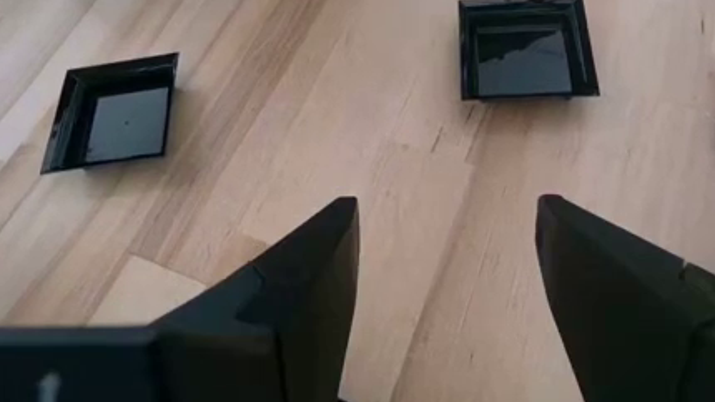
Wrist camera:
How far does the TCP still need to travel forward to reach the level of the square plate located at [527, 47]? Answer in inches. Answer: 6.9 inches
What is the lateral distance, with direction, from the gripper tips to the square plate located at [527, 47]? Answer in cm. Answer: right 5.2 centimetres
